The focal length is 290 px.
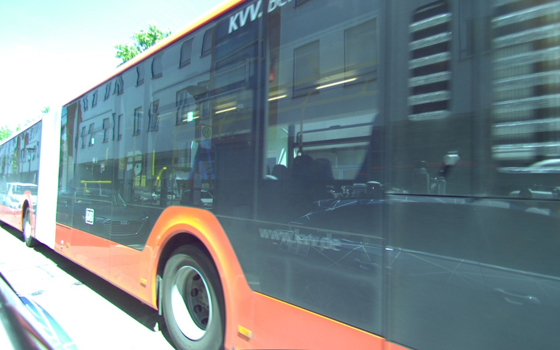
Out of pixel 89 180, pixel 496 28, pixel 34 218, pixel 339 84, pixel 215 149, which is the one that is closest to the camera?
pixel 496 28

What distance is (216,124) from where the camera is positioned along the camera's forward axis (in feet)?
8.37

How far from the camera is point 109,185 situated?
4.41 metres

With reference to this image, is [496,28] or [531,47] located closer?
[531,47]

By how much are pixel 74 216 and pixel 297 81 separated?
14.3 feet

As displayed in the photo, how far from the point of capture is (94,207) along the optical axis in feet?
12.7

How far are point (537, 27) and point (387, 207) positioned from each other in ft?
9.35

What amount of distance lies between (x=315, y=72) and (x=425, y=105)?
0.59 metres

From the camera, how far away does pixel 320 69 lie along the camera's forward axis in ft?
5.03

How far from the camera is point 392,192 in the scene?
12.1 ft

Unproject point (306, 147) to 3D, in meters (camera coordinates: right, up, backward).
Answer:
(0.17, 0.14, -1.61)

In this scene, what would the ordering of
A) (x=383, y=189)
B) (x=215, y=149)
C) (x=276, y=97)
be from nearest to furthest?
(x=276, y=97), (x=215, y=149), (x=383, y=189)

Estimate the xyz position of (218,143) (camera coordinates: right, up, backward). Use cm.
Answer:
(-44, 23, -222)

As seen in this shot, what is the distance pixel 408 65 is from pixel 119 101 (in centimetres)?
353

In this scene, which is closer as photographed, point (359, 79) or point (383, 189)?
point (359, 79)

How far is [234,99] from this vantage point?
7.02ft

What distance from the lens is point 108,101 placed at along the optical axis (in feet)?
12.6

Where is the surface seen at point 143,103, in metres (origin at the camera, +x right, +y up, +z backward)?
(-1.40, 0.72, -3.08)

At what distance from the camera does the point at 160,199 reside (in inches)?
256

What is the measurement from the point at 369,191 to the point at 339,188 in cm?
78

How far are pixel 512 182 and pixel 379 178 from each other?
1.64 ft

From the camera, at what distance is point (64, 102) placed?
17.2 feet

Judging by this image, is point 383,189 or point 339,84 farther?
point 383,189
